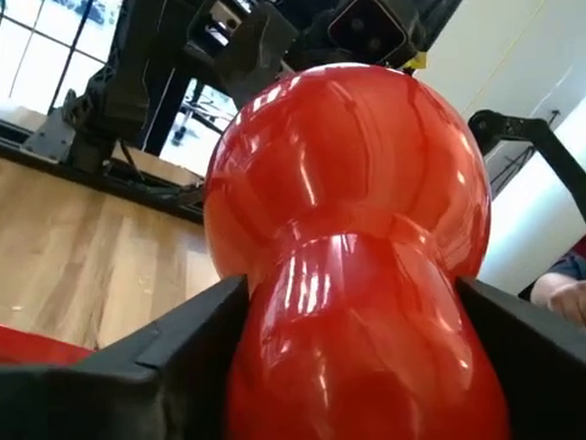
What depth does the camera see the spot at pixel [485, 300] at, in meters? 0.085
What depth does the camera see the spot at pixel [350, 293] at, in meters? 0.073
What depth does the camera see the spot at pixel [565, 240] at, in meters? 2.838
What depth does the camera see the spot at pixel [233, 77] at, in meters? 0.244
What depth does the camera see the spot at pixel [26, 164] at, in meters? 0.582
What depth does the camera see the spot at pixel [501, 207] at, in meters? 3.150
